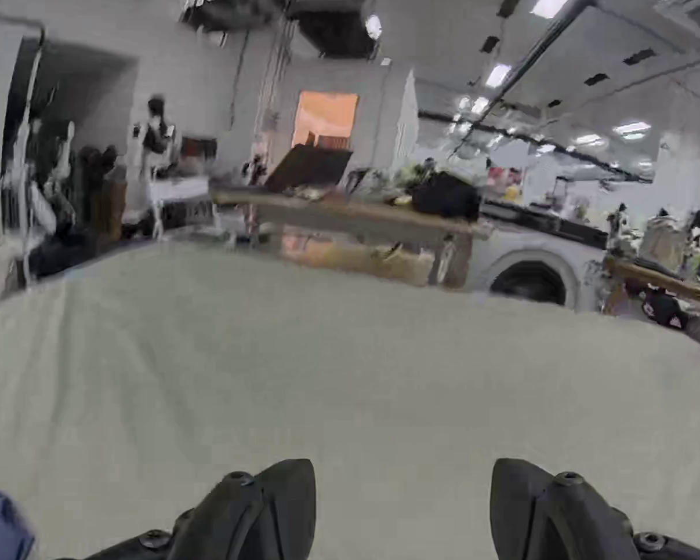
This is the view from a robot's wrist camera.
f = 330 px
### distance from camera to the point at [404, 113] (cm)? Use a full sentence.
The distance from the camera to the point at [404, 113] is 562.0cm.

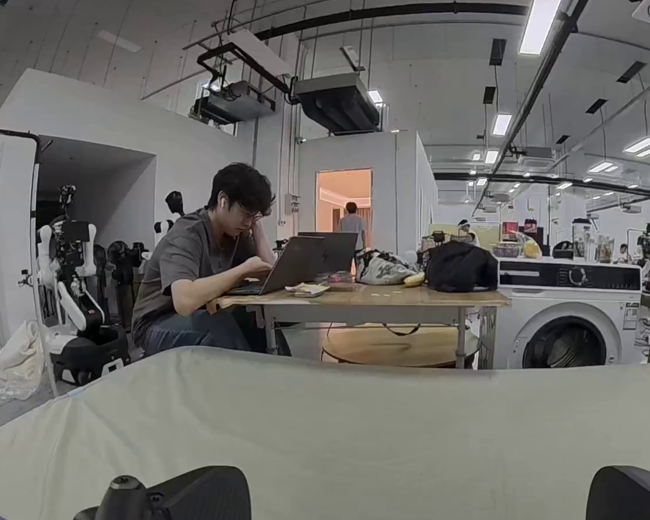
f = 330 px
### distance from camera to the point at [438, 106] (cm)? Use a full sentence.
The distance from the camera to the point at [438, 106] is 648.1cm.

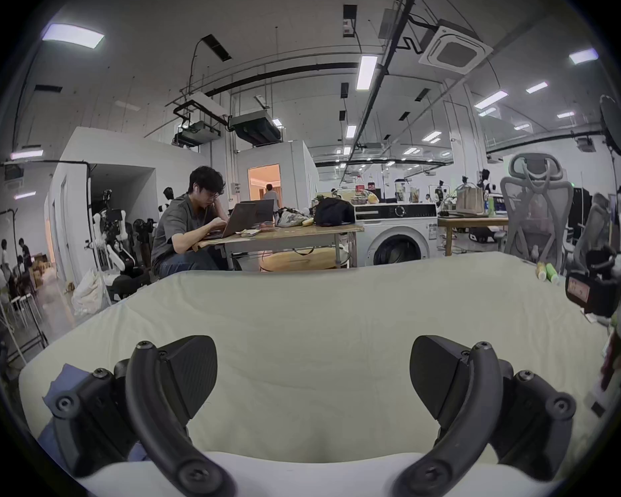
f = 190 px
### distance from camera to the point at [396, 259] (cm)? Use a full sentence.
The distance from the camera to the point at [396, 259] is 122.4cm.

